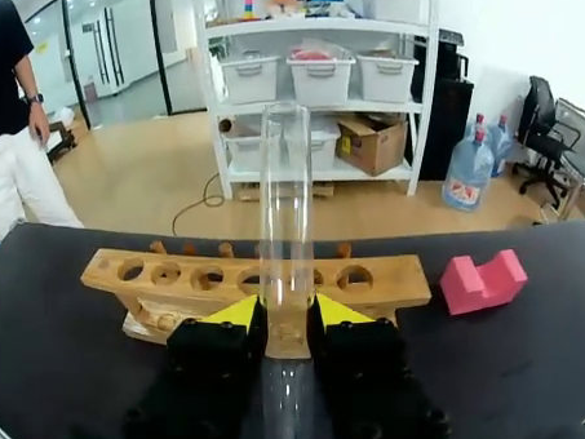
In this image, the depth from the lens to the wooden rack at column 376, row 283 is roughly 0.15 meters.
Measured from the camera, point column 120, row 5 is 2.11 meters away.
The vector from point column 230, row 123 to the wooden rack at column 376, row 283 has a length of 1.32 meters.
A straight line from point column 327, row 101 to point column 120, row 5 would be 3.30 meters long.
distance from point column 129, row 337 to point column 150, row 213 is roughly 1.62 meters
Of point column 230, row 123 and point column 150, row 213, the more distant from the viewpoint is point column 150, row 213.
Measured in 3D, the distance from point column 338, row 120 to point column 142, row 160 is 1.81 meters.
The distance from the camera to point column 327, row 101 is 1.17 meters.
